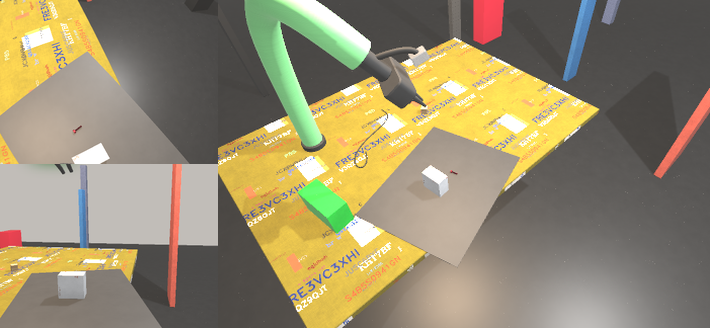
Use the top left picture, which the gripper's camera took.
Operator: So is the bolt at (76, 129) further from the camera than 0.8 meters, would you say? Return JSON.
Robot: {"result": false}
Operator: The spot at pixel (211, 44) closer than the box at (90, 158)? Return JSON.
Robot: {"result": false}
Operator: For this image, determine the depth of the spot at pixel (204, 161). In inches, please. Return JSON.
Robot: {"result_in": 40.7}
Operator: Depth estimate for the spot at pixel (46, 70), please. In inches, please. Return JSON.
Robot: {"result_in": 21.2}
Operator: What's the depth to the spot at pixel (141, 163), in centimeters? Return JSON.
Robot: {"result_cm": 44.4}
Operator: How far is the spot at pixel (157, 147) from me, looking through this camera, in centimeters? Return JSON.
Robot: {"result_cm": 46.6}
